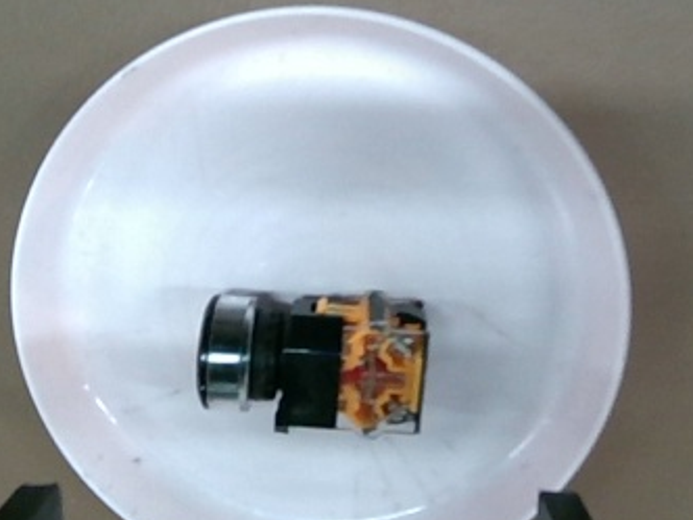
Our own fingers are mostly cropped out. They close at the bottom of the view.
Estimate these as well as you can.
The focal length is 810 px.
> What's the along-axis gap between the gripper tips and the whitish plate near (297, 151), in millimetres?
Roughly 93 millimetres
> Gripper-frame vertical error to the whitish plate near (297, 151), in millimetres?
Up: 69 millimetres
